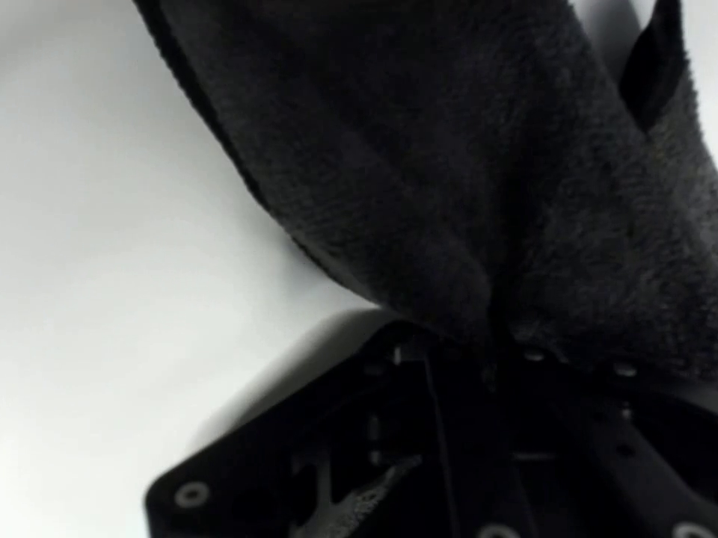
**Let me know the depth of the dark grey rag near (x=443, y=164). No need to be exact.**
148 millimeters

**Let me know the depth of the spot at pixel (x=29, y=331). No need to be exact.**
168 millimeters

**Let me know the depth of the spot at pixel (x=169, y=232). No need to be exact.**
164 millimeters

